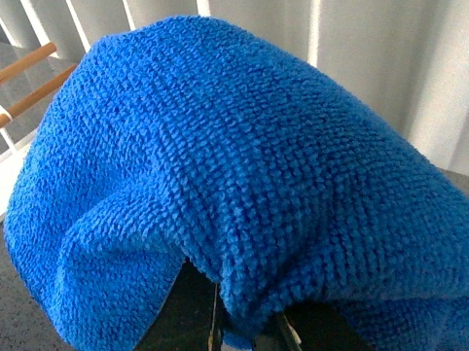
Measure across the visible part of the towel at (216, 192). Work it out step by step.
Real size ~ 11.9 cm
Edge pixels: (14, 192), (460, 192)
Size in the image = 460 - 14 = 446 px
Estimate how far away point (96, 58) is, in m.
0.104
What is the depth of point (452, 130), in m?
0.432
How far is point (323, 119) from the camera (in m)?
0.077
